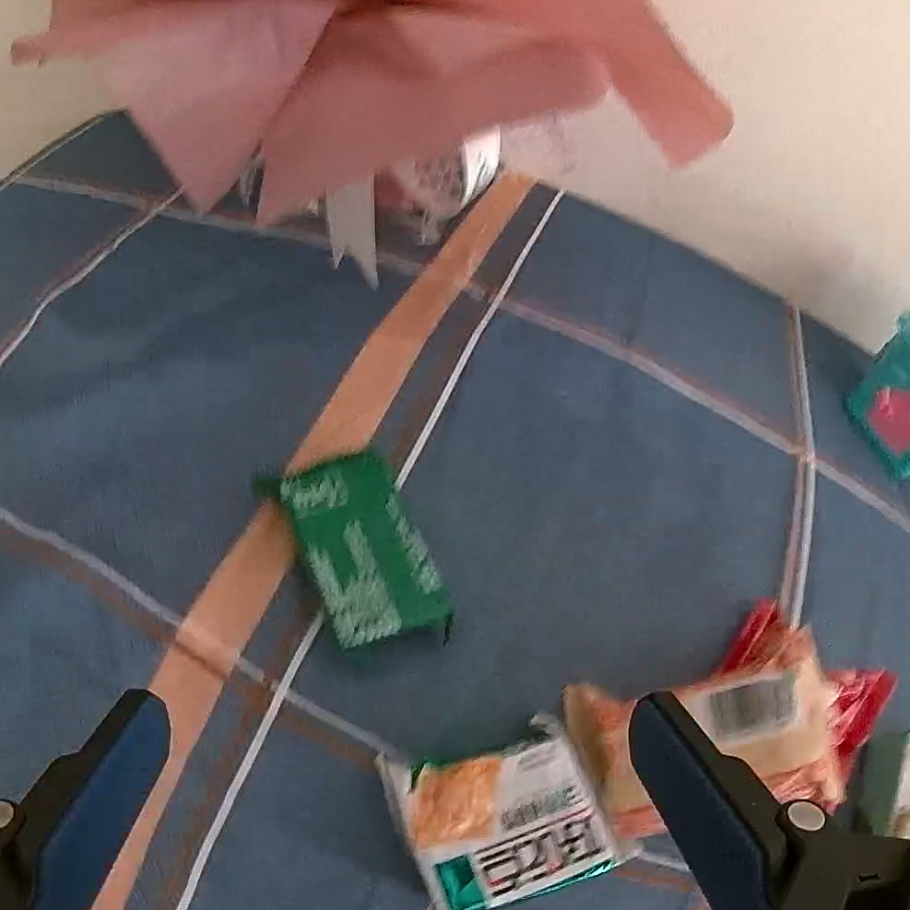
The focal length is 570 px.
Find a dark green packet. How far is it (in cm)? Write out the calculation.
Position in the image: (370, 562)
Opposite edges: (310, 578), (413, 527)
Apparent span = √((413 − 310)² + (578 − 527)²) = 115 px
Physical span ≈ 3.9 cm
Depth = focal length × physical span ÷ apparent span = 570 × 3.9 ÷ 115 = 19.3 cm
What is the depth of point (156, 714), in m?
0.096
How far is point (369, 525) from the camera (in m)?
0.196
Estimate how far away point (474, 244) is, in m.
0.303
